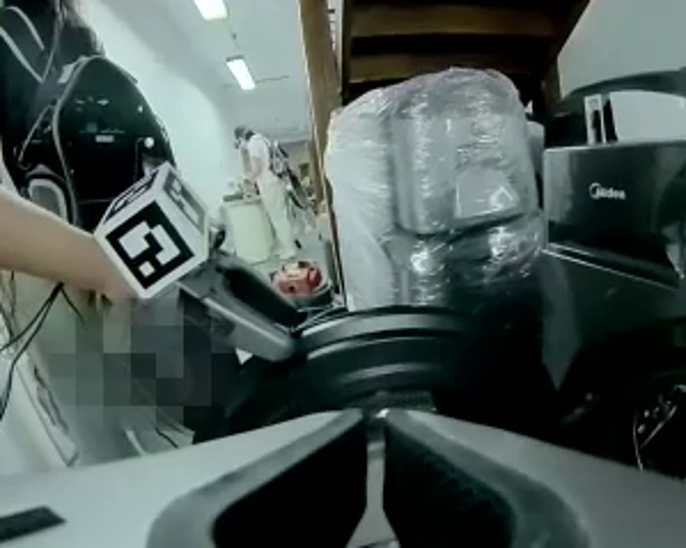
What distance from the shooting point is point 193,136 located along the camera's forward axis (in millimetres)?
3256

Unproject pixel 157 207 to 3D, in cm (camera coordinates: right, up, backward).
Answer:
(-13.4, 4.5, -23.3)

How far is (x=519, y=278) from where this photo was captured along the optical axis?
894 mm

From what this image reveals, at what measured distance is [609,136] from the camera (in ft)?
2.902

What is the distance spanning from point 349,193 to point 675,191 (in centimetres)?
85.6

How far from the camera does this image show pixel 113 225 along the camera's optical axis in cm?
23.1

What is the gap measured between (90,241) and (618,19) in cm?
195.4

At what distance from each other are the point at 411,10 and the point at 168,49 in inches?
95.36

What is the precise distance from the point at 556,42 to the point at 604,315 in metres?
1.844

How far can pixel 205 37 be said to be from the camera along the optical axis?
294.8 cm

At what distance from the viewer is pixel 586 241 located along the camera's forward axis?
13.21 inches

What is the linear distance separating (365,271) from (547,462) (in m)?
0.958

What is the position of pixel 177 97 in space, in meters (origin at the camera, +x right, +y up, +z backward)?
(-1.566, 1.592, -2.851)

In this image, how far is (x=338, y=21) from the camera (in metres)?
1.234

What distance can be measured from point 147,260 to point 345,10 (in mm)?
1362

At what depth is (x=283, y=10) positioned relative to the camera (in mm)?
2585

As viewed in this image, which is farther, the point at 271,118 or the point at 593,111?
the point at 271,118

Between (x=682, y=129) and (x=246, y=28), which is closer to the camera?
(x=682, y=129)

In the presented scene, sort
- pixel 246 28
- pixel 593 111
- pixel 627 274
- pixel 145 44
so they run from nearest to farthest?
pixel 627 274 < pixel 593 111 < pixel 145 44 < pixel 246 28

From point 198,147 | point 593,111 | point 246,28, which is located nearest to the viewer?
point 593,111

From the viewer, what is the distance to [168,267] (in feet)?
0.817

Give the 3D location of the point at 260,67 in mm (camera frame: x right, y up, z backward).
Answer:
(-1066, 2498, -3798)

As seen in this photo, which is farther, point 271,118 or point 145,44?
point 271,118
